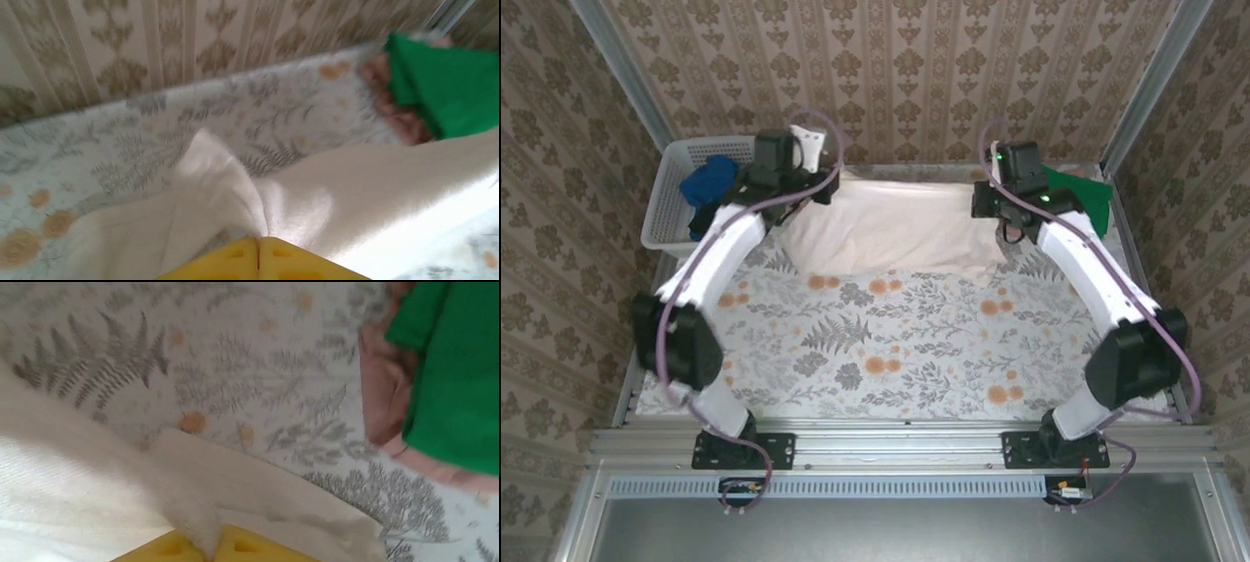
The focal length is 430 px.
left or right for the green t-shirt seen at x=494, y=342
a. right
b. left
a.
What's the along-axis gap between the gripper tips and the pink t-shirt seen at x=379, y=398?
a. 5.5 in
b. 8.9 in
b.
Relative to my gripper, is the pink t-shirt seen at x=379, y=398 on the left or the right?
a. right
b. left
a.
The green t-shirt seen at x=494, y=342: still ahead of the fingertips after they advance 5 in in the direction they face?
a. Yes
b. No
a.
